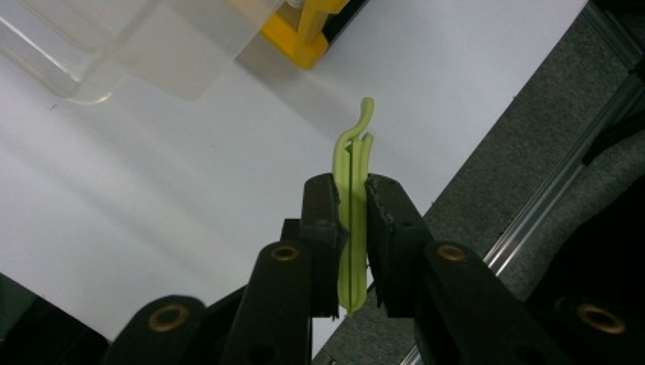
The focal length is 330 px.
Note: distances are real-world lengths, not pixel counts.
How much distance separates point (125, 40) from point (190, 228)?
0.689ft

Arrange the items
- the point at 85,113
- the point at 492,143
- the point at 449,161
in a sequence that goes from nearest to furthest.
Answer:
the point at 85,113 < the point at 449,161 < the point at 492,143

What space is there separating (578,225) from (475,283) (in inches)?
53.28

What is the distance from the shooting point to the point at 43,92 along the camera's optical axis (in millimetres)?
241

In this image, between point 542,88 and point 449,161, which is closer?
point 449,161

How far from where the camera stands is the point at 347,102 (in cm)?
27.6

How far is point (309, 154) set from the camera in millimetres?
274

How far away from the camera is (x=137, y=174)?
25.4cm

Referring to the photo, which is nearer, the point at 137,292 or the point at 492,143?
the point at 137,292

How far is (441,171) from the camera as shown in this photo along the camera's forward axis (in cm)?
29.1

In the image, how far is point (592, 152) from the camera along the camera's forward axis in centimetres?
110.2

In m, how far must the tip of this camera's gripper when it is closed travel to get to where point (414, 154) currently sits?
0.191

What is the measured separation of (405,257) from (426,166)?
0.226m

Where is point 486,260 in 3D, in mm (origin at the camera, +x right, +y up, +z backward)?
(535, -257, -1073)

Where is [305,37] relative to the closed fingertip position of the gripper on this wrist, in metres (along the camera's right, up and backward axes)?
(-0.019, 0.095, -0.088)

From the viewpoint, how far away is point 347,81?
27.5 cm

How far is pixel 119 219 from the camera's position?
25.4 centimetres

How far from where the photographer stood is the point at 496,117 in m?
0.297

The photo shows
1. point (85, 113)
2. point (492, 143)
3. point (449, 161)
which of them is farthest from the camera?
point (492, 143)

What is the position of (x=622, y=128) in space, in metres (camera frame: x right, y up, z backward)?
(0.966, 0.172, -1.054)

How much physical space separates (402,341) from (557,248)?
1.994ft

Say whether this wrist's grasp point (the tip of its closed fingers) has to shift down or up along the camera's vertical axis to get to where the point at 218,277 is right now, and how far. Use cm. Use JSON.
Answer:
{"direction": "down", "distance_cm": 7.1}

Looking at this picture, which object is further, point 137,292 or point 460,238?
point 460,238

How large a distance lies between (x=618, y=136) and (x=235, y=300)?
1406 mm

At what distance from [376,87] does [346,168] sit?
19.4 centimetres

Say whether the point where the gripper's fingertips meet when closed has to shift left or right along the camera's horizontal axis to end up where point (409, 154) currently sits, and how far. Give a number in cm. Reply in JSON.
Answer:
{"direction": "right", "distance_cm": 6.7}

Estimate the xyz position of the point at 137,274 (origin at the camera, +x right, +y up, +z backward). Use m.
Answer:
(-0.144, -0.072, -0.257)
